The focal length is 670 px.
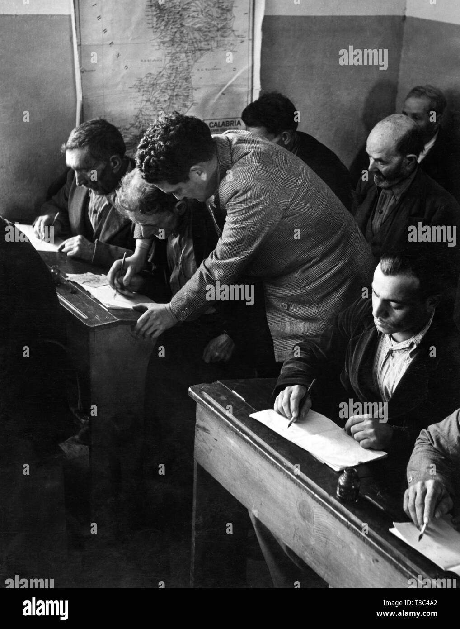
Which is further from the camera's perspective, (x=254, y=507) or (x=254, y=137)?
(x=254, y=137)

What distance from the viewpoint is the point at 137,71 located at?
9.65 ft

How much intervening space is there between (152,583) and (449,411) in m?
1.21

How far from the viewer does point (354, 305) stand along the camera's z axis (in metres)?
2.35

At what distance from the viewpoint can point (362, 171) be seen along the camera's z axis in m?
3.47

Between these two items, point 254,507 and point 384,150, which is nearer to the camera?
point 254,507

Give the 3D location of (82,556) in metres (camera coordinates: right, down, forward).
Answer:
(-0.55, 0.90, 2.52)

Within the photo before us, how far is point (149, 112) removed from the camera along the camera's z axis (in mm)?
3074

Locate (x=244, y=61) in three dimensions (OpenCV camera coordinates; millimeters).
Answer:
(66, -1178, 3137)

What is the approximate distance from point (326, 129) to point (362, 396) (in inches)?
66.1

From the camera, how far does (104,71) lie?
115 inches

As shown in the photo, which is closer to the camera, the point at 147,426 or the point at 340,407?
the point at 340,407

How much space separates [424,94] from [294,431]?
1922 millimetres

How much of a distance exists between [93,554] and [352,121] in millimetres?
2401

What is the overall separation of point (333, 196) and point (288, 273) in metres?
0.36

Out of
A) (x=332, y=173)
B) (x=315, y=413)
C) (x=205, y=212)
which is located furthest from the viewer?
(x=332, y=173)

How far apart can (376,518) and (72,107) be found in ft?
7.04

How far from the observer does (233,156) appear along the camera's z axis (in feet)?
8.21

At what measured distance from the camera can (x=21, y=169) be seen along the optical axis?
2920 millimetres

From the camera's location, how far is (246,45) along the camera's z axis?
309 cm

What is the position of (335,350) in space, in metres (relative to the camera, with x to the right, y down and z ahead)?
(0.37, 0.13, 2.37)

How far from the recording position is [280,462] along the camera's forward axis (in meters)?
2.00
